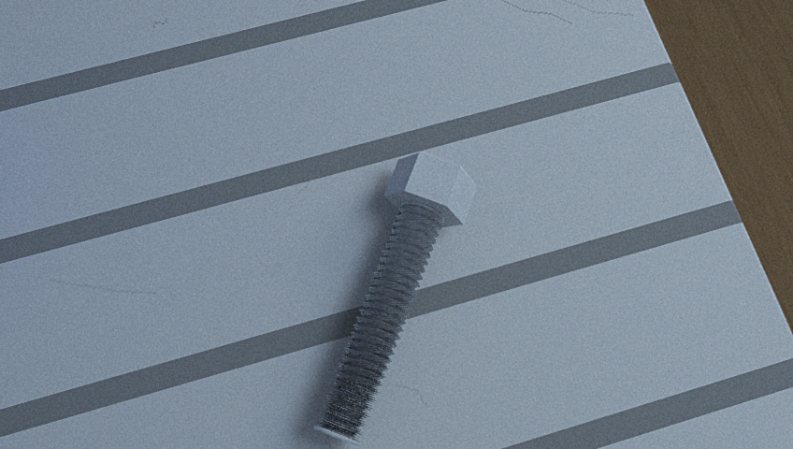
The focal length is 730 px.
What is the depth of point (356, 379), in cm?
22.7
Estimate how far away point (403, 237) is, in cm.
23.9
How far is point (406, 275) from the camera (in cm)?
23.6
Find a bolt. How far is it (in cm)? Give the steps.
Location: (422, 210)
Edge pixels: (338, 437), (443, 158)
Apparent span = √((443 − 338)² + (437 − 158)²) = 298 px
Actual span ≈ 9.4 cm
Distance from the camera = focal length × actual span / apparent span = 730 × 9.4 / 298 = 23.0 cm
